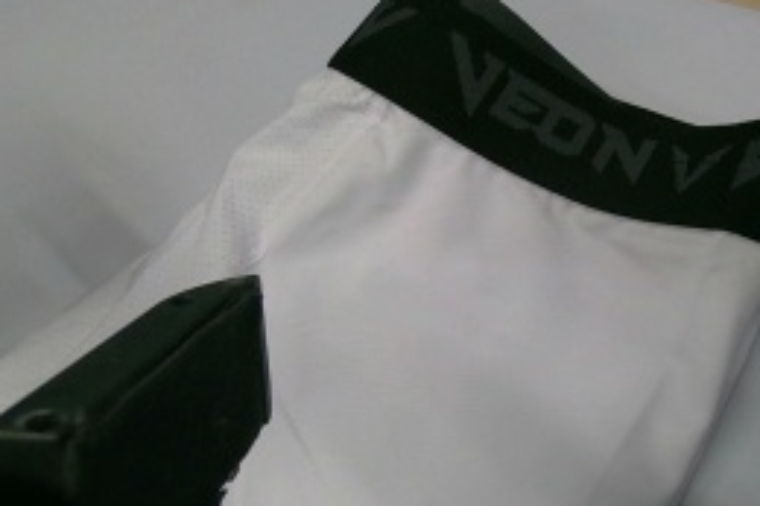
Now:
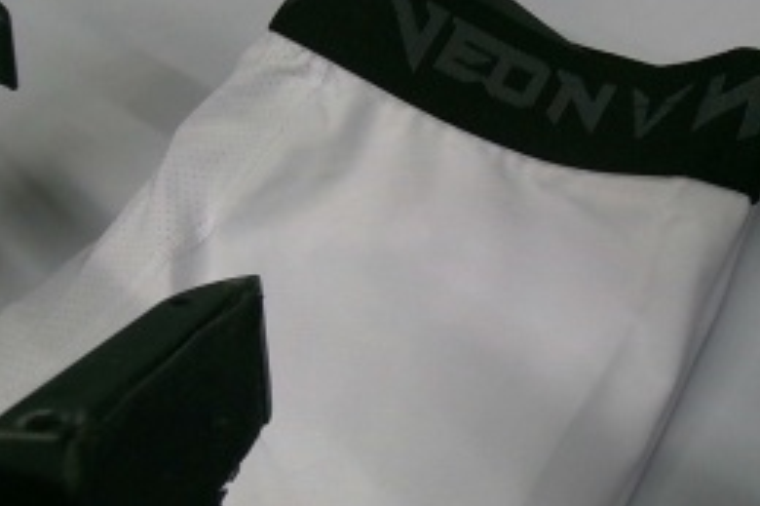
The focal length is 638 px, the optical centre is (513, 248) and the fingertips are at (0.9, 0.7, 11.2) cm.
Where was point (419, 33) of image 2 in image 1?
[476, 81]
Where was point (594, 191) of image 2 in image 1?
[637, 238]
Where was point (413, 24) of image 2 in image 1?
[471, 73]
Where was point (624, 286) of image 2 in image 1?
[662, 329]
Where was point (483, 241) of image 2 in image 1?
[528, 278]
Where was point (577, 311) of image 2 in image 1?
[616, 350]
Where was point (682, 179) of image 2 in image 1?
[721, 233]
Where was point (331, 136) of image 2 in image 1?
[387, 171]
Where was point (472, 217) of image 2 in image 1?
[518, 256]
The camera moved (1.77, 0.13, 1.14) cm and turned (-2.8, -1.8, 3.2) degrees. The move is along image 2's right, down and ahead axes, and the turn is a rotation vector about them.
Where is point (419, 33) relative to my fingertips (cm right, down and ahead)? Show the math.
Same point in image 1: (476, 81)
Lens distortion: small
Corrected for the turn = (476, 81) rotated by (2.8, 1.8, -3.2) degrees = (485, 49)
Parallax in x = 485 - 419 = 66 px
Pixels from centre = 485 - 513 = -28 px
Depth = (focal length * move right - pixels from centre * move ahead) / parallax = (638 * 1.77 - (-28) * 1.14) / 66 = (1129.26 - (-31.92)) / 66 = 1161.18 / 66 = 17.6 cm
Right of the camera = (x - centre x) * depth / focal length = (419 - 513) * 17.6 / 638 = -2.6 cm
Down from the camera = (y - centre y) * depth / focal length = (33 - 248) * 17.6 / 638 = -5.9 cm
From the fingertips = (right, down, depth) - fingertips = (-2.6, -5.9, 17.6) - (0.9, 0.7, 11.2) = (-3.5, -6.6, 6.4) cm
Would the fingertips close on that exact spot? no
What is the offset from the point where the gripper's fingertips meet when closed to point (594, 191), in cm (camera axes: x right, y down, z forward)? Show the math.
Same point in image 1: (637, 238)
Lens distortion: small
Corrected for the turn = (637, 238) rotated by (2.8, 1.8, -3.2) degrees = (657, 199)
Parallax in x = 657 - 594 = 63 px
Pixels from centre = 657 - 513 = 144 px
Depth = (focal length * move right - pixels from centre * move ahead) / parallax = (638 * 1.77 - 144 * 1.14) / 63 = (1129.26 - 164.16) / 63 = 965.1 / 63 = 15.3 cm
Right of the camera = (x - centre x) * depth / focal length = (594 - 513) * 15.3 / 638 = 1.9 cm
Down from the camera = (y - centre y) * depth / focal length = (191 - 248) * 15.3 / 638 = -1.4 cm
From the fingertips = (right, down, depth) - fingertips = (1.9, -1.4, 15.3) - (0.9, 0.7, 11.2) = (1.0, -2.1, 4.1) cm
Would the fingertips close on that exact spot? no
